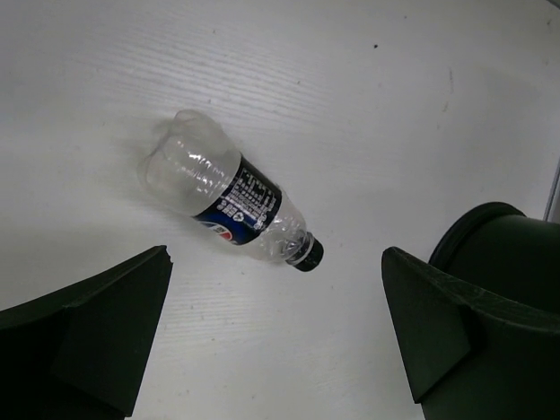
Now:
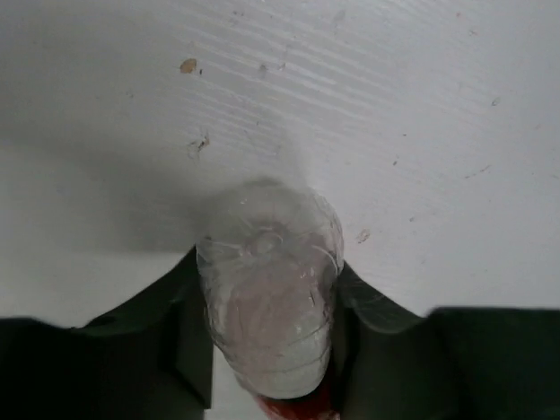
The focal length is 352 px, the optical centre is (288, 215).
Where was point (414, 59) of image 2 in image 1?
[201, 410]
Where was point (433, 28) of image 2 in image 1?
[204, 399]
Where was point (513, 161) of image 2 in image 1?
[278, 408]
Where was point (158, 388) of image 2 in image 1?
on the gripper
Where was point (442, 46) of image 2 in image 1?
[212, 400]
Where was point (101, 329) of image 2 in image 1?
on the gripper
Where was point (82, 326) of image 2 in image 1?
on the gripper
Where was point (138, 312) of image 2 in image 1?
on the gripper
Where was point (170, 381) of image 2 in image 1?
on the gripper
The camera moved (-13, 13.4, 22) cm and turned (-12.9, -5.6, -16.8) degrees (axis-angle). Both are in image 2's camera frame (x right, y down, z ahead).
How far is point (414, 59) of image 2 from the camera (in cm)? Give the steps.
Same point in image 1: (201, 410)
Lens distortion: small
With the camera's turn undone = (201, 410) rotated by (12.9, 5.6, 16.8) degrees = (206, 290)
Parallax in y = 290 - 59 = 231 px
Pixels from centre = 290 - 215 = 75 px
Depth = (focal length × move down - pixels from centre × move ahead) / parallax = (352 × 13.4 - 75 × 22) / 231 = (4716.8 - 1650) / 231 = 3066.8 / 231 = 13.3 cm
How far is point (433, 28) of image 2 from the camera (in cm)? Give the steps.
Same point in image 1: (204, 399)
Lens distortion: small
With the camera's turn undone = (204, 399) rotated by (12.9, 5.6, 16.8) degrees = (211, 282)
Parallax in y = 282 - 28 = 254 px
Pixels from centre = 282 - 215 = 67 px
Depth = (focal length × move down - pixels from centre × move ahead) / parallax = (352 × 13.4 - 67 × 22) / 254 = (4716.8 - 1474) / 254 = 3242.8 / 254 = 12.8 cm
